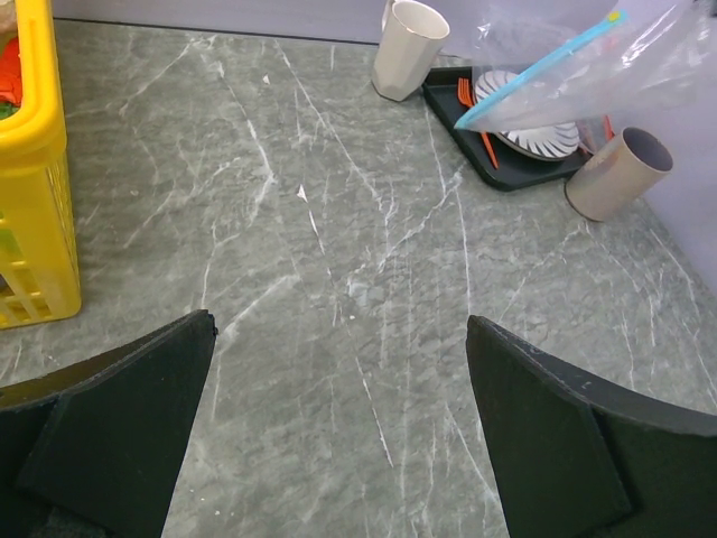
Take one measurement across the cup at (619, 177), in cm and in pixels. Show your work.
Physical size ≈ 8.3 cm
Endpoints: (598, 151), (635, 197)
Size in pixels = sqrt((635 - 598)^2 + (197 - 151)^2) = 59 px
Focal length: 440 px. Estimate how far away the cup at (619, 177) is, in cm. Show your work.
Depth = focal length * physical size / size in pixels = 440 * 8.3 / 59 = 61.9 cm
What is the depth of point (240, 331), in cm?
41.1
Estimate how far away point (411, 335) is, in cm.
46.6
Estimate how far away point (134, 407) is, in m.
0.097
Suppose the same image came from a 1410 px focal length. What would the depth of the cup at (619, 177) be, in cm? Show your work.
Depth = focal length * physical size / size in pixels = 1410 * 8.3 / 59 = 198.4 cm
